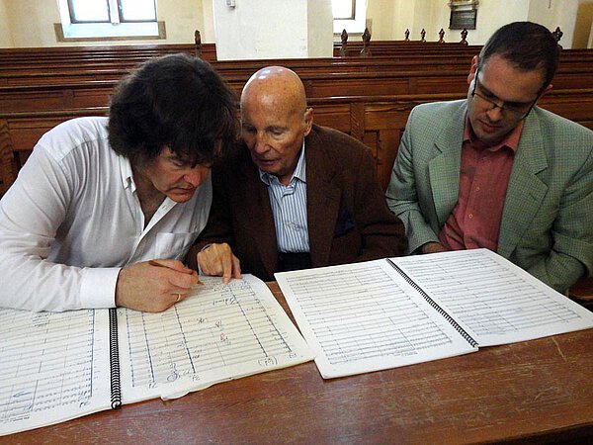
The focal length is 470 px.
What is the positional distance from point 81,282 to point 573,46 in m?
10.0

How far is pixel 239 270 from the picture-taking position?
132 centimetres

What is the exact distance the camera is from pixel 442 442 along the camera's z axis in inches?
29.0

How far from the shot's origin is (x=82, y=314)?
110 centimetres

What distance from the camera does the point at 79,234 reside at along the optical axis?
1433mm

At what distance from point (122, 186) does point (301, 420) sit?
933mm

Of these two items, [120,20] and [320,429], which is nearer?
[320,429]

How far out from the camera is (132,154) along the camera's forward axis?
4.15 feet

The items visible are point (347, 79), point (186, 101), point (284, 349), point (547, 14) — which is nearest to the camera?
point (284, 349)

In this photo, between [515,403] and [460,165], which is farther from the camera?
[460,165]

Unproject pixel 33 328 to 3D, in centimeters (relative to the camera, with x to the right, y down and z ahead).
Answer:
(-58, 24, 105)

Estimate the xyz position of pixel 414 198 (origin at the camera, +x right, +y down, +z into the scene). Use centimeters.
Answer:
(50, -10, 199)

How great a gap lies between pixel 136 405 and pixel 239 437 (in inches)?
7.8

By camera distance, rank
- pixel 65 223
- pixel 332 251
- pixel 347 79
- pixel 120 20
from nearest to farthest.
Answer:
pixel 65 223
pixel 332 251
pixel 347 79
pixel 120 20

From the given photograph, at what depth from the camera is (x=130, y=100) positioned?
1192mm

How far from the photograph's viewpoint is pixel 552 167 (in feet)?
5.58

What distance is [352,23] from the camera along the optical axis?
12.8m

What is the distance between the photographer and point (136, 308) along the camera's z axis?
3.65 ft

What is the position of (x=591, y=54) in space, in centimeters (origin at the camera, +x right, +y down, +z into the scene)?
(393, -223, 630)

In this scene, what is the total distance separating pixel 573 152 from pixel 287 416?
1.46 meters

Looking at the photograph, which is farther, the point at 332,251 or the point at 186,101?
the point at 332,251

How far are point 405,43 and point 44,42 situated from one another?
27.0ft

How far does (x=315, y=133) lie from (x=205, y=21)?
10.8 meters
